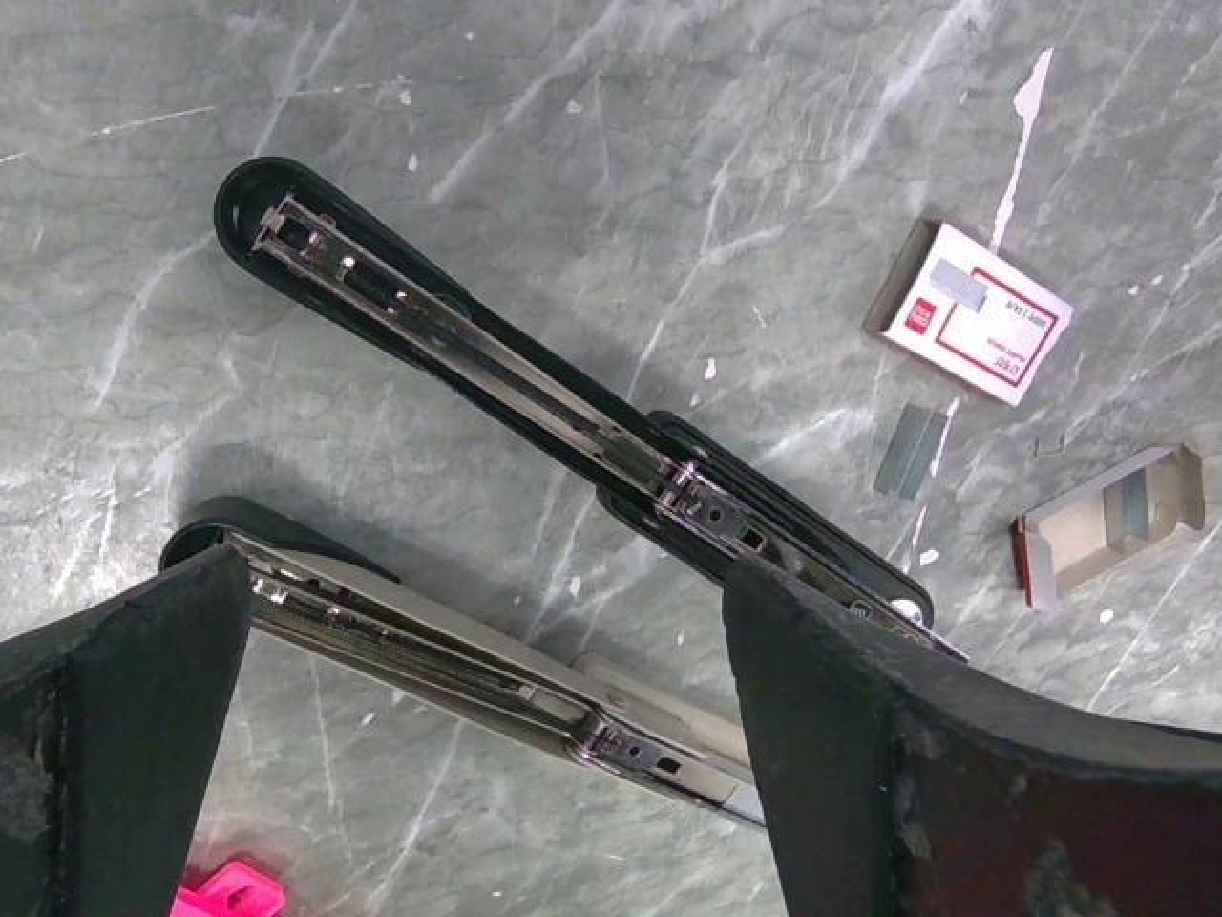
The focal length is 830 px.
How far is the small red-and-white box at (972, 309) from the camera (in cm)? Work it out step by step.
Real size ≈ 3.8 cm
Opposite edges: (941, 367), (1000, 260)
Size in the image = √((1000 - 941)² + (367 - 260)²) = 122 px
Depth = focal length · real size / size in the image = 830 · 3.8 / 122 = 25.9 cm
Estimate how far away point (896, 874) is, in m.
0.081
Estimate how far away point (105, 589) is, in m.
0.230
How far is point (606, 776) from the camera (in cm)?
30.6
